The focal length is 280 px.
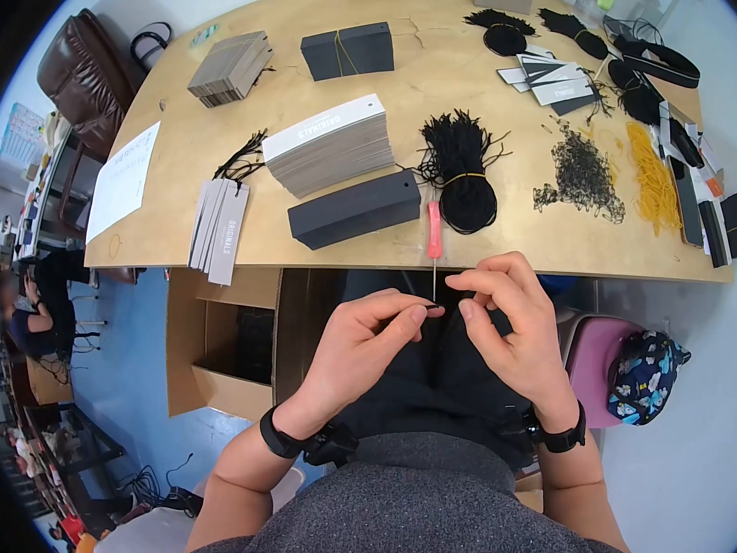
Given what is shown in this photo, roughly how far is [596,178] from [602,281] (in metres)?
0.791

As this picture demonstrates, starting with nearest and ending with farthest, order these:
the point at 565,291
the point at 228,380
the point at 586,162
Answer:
the point at 586,162
the point at 228,380
the point at 565,291

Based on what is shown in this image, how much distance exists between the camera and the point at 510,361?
0.191 meters

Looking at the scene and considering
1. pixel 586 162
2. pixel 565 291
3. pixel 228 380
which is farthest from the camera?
pixel 565 291

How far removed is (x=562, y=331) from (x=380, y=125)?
61.9 cm

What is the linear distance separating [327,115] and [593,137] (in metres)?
0.383

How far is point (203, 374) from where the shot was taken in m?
0.684

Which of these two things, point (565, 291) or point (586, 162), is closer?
point (586, 162)

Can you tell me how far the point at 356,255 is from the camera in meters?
0.315

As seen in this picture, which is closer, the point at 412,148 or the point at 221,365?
the point at 412,148

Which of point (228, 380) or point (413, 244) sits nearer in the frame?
point (413, 244)

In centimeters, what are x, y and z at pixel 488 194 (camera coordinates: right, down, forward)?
(13.2, -9.3, 28.7)

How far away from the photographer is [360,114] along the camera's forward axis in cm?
24.1

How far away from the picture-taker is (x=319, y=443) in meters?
0.252

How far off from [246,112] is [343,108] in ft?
0.779

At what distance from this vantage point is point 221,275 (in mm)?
328

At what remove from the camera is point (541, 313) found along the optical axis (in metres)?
0.179

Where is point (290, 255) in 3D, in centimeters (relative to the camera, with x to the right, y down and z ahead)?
(-9.3, -2.5, 32.8)

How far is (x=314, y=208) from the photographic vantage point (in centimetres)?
26.2

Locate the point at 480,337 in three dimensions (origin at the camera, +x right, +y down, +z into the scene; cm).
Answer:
(8.6, 4.7, 20.3)

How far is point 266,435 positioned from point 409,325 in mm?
177

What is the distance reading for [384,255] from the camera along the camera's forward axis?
0.311m

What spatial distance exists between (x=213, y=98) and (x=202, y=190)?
18.3 centimetres
